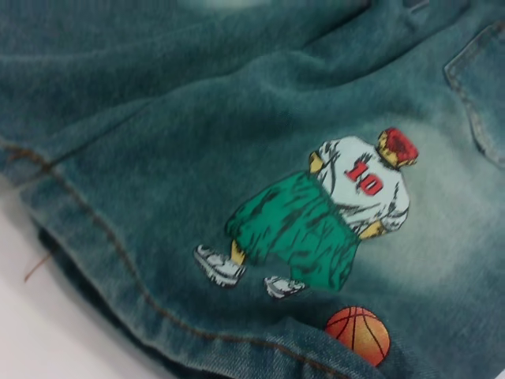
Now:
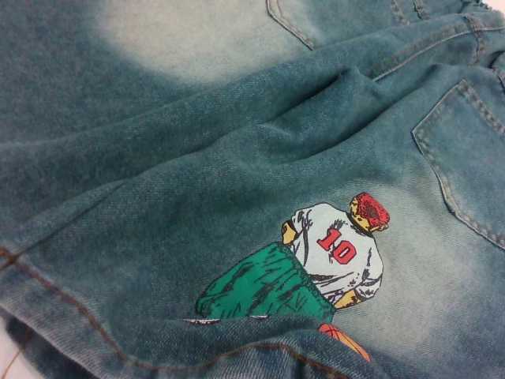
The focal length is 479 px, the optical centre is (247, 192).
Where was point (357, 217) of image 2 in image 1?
[386, 151]
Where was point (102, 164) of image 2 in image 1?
[131, 82]
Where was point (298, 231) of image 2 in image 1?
[325, 162]
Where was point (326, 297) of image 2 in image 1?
[351, 227]
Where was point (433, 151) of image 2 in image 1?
[465, 89]
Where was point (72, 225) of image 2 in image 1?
[105, 137]
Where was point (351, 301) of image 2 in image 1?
[376, 232]
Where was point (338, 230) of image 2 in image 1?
[366, 163]
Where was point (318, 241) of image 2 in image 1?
[345, 172]
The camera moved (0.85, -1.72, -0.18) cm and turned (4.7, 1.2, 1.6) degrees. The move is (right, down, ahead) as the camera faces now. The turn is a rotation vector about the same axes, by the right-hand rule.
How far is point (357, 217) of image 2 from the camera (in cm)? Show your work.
Same point in image 1: (386, 151)
Lens distortion: small
Corrected for the turn = (386, 151) rotated by (-4.7, -1.2, -1.6) degrees = (374, 187)
Disparity in y = 187 - 217 = -30 px
Pixels from centre = 187 - 192 = -5 px
Depth = (focal length * move down - pixels from centre * move ahead) / disparity = (479 * (-1.72) - (-5) * (-0.18)) / (-30) = (-823.88 - 0.9) / (-30) = -824.78 / (-30) = 27.5 cm
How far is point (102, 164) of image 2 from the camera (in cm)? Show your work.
Same point in image 1: (131, 82)
Lens distortion: small
Corrected for the turn = (131, 82) rotated by (-4.7, -1.2, -1.6) degrees = (120, 126)
Disparity in y = 126 - 164 = -38 px
Pixels from centre = 126 - 192 = -66 px
Depth = (focal length * move down - pixels from centre * move ahead) / disparity = (479 * (-1.72) - (-66) * (-0.18)) / (-38) = (-823.88 - 11.88) / (-38) = -835.76 / (-38) = 22.0 cm
